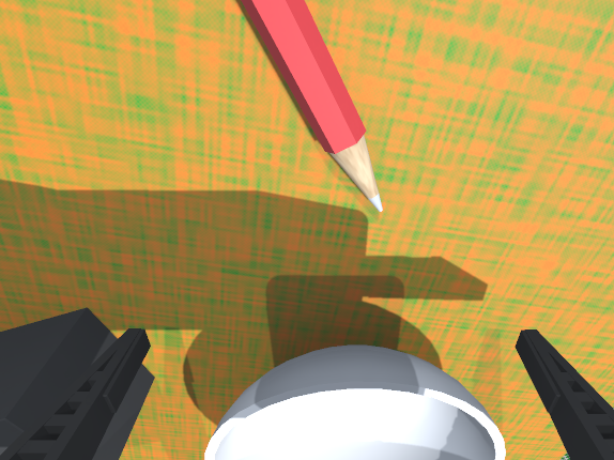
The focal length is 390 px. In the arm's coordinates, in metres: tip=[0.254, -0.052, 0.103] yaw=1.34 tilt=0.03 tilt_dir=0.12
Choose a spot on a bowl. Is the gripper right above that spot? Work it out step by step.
Bowl: at (355, 430)
Spot straight below the gripper: (334, 295)
Gap right in the image ≈ 0.009 m
Gap up in the image ≈ -0.072 m
Image right, in the arm's axes = (cos(yaw), sin(yaw)) = (cos(1.34), sin(1.34)) = (0.229, 0.973)
Image up, in the arm's axes = (-sin(yaw), cos(yaw)) = (-0.973, 0.229)
Move = gap right * image right + gap up * image up = 0.009 * (0.229, 0.973) + (-0.072) * (-0.973, 0.229) = (0.072, -0.008) m
Target = tip + move = (0.254, -0.052) + (0.072, -0.008) = (0.326, -0.060) m
Length of the move = sqrt(0.072^2 + (-0.008)^2) = 0.072 m
Lined up (within 0.02 m)? 0.072 >= 0.02, so no
